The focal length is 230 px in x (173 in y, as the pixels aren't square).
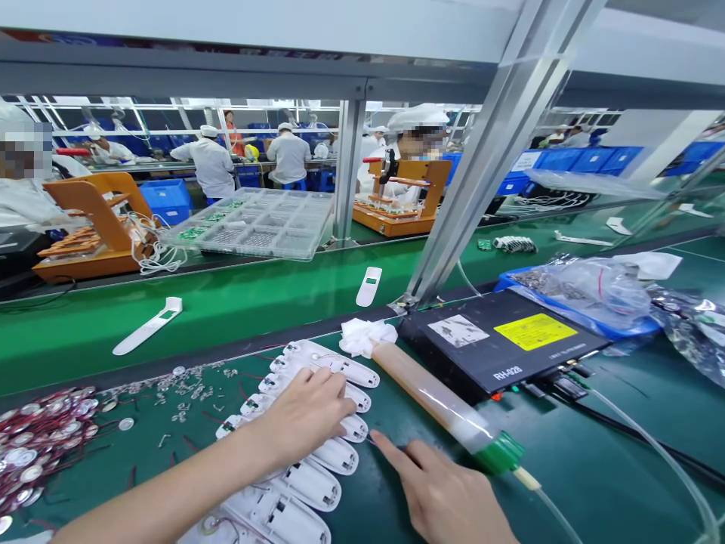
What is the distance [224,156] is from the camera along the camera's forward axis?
96.98 inches

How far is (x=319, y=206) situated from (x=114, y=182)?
25.88 inches

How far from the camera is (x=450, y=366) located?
349 millimetres

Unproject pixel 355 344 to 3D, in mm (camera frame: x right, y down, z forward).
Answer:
(-15, 153, 378)

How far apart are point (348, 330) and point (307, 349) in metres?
0.081

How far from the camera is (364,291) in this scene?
1.774 ft

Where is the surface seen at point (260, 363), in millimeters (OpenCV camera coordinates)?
(-156, 186, 332)

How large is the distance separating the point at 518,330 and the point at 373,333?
0.696ft

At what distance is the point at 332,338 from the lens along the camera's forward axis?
1.324 feet

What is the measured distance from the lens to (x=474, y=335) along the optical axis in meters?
0.389

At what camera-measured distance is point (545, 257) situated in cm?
82.4

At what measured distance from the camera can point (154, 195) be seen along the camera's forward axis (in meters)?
2.064

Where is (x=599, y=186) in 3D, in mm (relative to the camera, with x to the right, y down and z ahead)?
(1037, -517, 1318)

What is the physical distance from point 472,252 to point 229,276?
782mm

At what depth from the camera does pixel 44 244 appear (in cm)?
47.4

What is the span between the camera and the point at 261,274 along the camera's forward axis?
72.3cm

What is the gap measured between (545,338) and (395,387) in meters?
0.239
